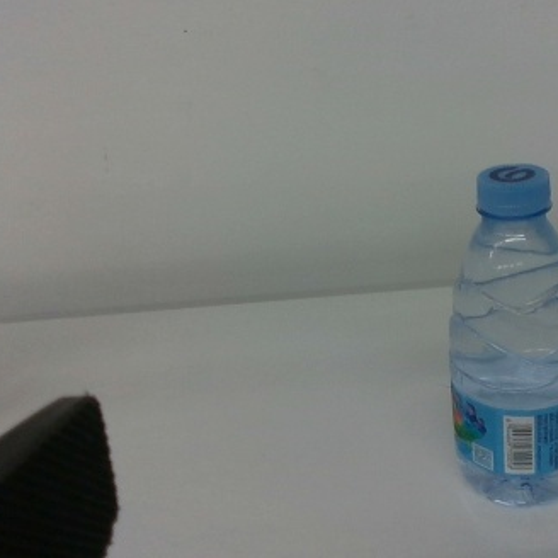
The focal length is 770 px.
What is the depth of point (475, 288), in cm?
33.3
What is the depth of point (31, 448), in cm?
10.3
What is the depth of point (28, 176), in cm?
62.4
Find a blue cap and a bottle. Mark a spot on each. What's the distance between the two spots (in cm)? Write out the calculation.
Blue cap: pixel (514, 184), depth ≈ 31.1 cm
Bottle: pixel (518, 351), depth ≈ 33.2 cm
Difference across the image ≈ 7.0 cm
Depth difference = 33.2 - 31.1 = 2.1 cm
Total distance = √(difference across the image² + depth difference²) = √(7.0² + 2.1²) = 7.3 cm
